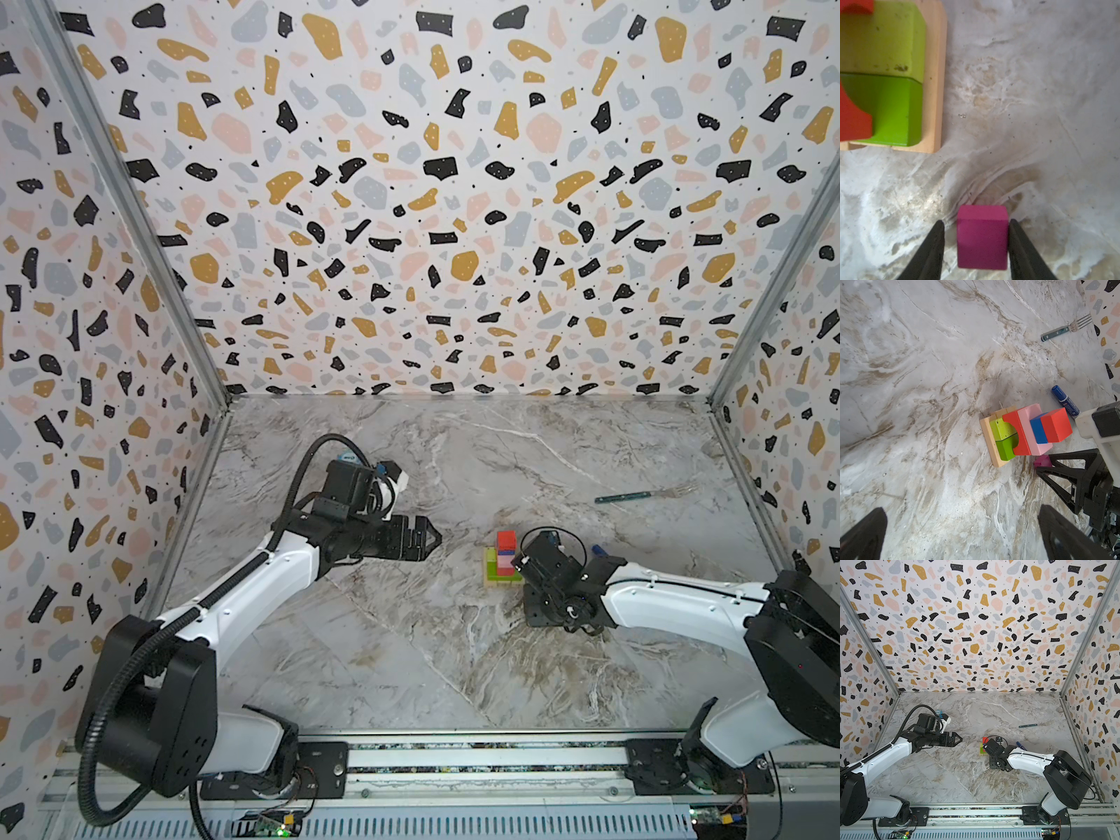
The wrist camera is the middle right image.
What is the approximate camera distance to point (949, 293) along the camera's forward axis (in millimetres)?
264

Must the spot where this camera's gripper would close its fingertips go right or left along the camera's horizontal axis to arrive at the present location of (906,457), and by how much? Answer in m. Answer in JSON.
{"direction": "left", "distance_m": 0.082}

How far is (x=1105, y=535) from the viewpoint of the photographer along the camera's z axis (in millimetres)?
393

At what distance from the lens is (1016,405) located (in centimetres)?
31.0

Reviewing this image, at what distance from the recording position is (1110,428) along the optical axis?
0.195 meters

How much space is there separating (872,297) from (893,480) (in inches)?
8.48

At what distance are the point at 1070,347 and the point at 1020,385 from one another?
0.242m

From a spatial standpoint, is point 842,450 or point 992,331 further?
point 992,331

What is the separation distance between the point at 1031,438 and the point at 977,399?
0.102 metres

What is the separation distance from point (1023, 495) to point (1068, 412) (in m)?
0.226

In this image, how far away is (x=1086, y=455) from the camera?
27.2cm

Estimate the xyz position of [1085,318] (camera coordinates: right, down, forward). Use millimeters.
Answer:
(293, -265, 490)

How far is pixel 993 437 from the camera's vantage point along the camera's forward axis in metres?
0.248

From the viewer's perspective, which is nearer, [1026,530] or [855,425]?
[855,425]

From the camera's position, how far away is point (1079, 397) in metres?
0.445

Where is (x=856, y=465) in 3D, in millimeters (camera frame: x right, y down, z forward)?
(-135, 46, 158)

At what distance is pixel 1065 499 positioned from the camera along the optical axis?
0.259 meters

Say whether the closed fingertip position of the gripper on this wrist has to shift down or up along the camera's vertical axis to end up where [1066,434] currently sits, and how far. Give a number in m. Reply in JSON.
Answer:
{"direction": "up", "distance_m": 0.039}

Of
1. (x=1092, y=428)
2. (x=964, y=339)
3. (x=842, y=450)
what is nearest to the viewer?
(x=842, y=450)

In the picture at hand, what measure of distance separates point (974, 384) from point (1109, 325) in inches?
23.76

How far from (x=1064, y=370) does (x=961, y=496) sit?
37.8 cm

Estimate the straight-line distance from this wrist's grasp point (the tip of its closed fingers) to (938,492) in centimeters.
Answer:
12.5

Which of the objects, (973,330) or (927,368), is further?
(973,330)

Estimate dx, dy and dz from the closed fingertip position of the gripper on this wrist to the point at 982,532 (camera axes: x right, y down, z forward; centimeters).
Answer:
(1.3, 10.1, 13.8)

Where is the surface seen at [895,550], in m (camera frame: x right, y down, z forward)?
(-0.097, 0.139, 0.165)

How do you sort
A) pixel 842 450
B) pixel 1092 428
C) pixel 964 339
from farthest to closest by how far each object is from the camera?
pixel 964 339 → pixel 1092 428 → pixel 842 450

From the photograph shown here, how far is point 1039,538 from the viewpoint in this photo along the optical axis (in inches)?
11.44
